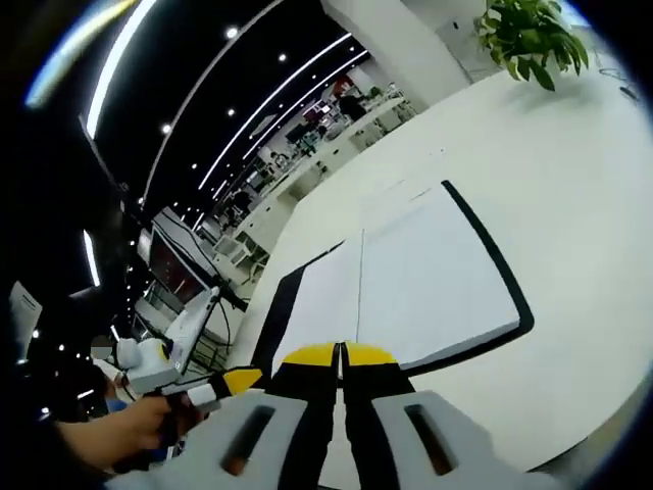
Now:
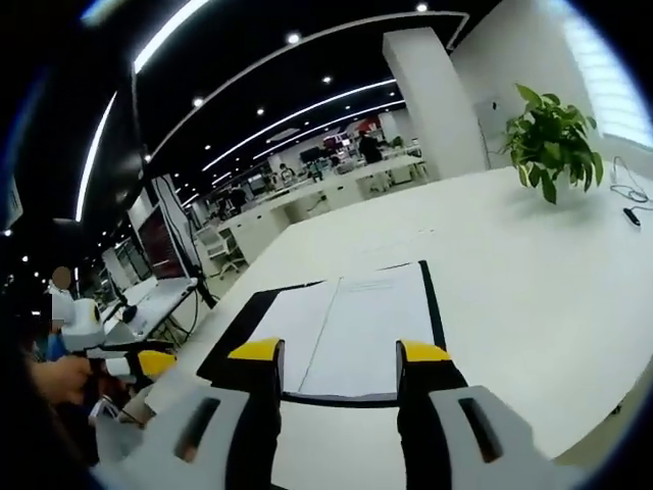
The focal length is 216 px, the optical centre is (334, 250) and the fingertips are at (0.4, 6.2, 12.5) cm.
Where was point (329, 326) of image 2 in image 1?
[366, 280]
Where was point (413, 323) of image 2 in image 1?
[458, 243]
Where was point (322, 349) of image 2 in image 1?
[367, 310]
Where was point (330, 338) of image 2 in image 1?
[371, 294]
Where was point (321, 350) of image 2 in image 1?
[366, 311]
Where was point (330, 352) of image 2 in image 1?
[376, 311]
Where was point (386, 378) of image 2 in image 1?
[449, 320]
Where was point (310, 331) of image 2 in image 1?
[348, 293]
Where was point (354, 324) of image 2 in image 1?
[393, 269]
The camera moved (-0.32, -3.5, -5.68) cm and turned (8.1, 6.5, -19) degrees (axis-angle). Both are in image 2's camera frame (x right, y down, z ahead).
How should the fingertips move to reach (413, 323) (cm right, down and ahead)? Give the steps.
In image 1: (458, 243)
Lens distortion: too large to triangulate
Depth by eye ~ 30.0 cm
Right of the camera ~ 12.0 cm
Down from the camera ~ 11.1 cm
Offset = (right, down, depth) - fingertips = (12.0, 11.1, 30.0) - (0.4, 6.2, 12.5) = (11.6, 4.9, 17.5) cm
Would the fingertips close on that exact spot? no
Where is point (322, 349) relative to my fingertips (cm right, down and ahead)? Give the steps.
In image 1: (367, 310)
Lens distortion: small
Corrected for the turn = (367, 310) rotated by (-8.1, -6.5, 19) degrees = (316, 347)
Parallax in x = 316 - 322 = -6 px, too small to triangulate
Depth by eye ~ 32.1 cm
Right of the camera ~ -1.9 cm
Down from the camera ~ 15.9 cm
Offset = (right, down, depth) - fingertips = (-1.9, 15.9, 32.1) - (0.4, 6.2, 12.5) = (-2.3, 9.7, 19.6) cm
Would the fingertips close on that exact spot? no
